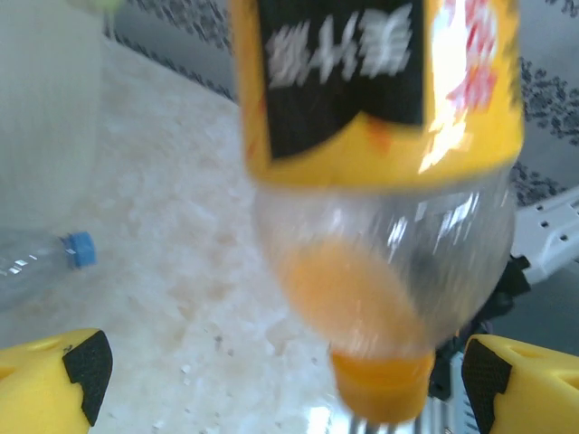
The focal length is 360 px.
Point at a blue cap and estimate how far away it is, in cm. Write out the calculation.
Pixel: (80, 250)
Edge pixels: (75, 233), (84, 266)
Apparent size = sqrt((84 - 75)^2 + (266 - 233)^2) = 34 px
True size: about 3.0 cm
Distance from the camera = focal length * true size / apparent size = 360 * 3.0 / 34 = 31.8 cm
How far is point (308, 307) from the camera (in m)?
0.08
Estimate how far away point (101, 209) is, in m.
0.39
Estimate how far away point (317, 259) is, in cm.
7.4
